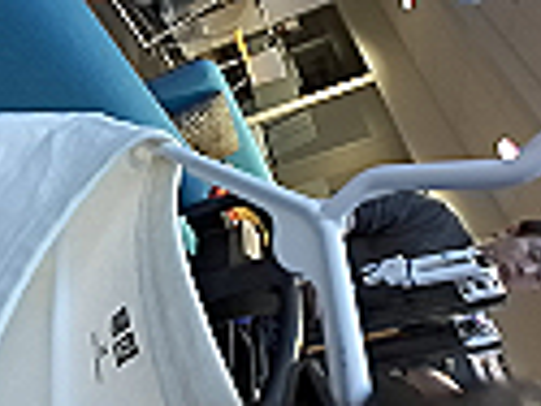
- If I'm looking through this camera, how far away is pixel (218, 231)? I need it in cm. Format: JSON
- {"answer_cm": 84.4}
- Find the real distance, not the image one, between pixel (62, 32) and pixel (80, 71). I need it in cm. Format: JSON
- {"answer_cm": 6.0}
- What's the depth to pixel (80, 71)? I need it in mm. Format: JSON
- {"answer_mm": 610}
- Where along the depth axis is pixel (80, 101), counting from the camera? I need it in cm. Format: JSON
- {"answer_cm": 63.9}
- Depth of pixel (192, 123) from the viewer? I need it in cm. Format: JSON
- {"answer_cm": 159.4}
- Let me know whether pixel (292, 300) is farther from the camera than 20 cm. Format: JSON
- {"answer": true}
